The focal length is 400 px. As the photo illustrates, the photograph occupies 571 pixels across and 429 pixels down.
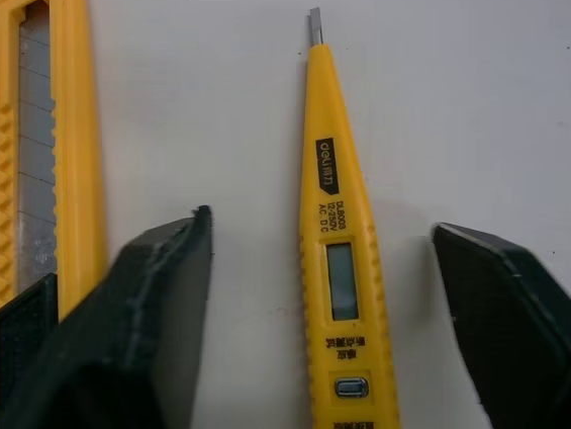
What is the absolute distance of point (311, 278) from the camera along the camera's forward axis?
9.2 centimetres

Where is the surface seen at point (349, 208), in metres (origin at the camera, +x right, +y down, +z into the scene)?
(0.015, -0.001, 0.094)

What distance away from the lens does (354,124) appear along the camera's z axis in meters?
0.109

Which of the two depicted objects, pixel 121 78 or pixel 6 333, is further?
pixel 121 78

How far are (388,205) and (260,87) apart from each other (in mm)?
51

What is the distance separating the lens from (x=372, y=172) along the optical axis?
0.344ft

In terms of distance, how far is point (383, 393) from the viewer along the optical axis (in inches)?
3.22

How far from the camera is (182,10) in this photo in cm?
12.5

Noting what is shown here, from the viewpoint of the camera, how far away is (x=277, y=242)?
103mm

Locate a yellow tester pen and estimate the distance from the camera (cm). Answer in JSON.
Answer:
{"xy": [338, 271], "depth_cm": 9.1}

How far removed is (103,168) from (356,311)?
0.078 m

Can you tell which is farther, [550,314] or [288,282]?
[288,282]

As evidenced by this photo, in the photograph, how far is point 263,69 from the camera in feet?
0.386

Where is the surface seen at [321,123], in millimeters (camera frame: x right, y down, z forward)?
(9, -23, 102)

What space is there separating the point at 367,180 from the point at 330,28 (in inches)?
1.92

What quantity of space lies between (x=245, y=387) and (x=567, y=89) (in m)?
0.120

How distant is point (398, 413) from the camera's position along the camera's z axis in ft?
0.270

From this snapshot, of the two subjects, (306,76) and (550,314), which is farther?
(306,76)
